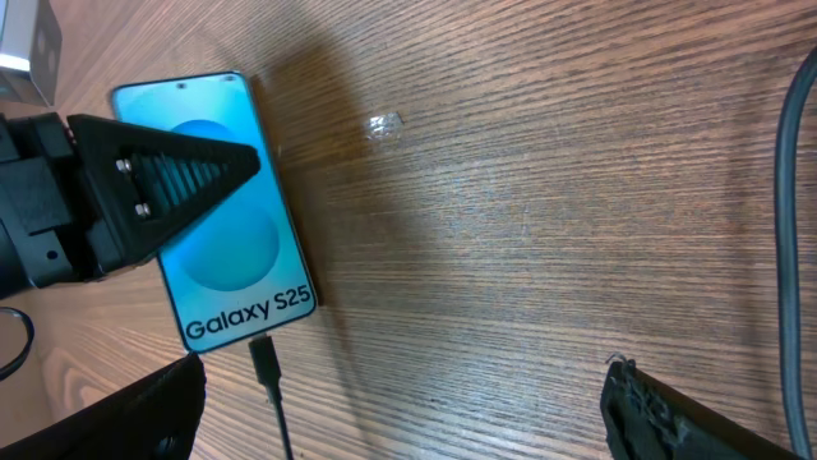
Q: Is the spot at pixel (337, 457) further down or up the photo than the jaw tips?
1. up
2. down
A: 2
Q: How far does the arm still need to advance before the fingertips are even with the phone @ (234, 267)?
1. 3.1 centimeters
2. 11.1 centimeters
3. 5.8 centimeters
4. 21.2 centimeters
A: 2
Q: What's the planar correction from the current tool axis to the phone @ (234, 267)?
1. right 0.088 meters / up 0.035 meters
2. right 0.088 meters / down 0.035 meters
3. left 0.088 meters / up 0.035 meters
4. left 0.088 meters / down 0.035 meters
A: 4
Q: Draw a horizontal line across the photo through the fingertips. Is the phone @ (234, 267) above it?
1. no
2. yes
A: 2
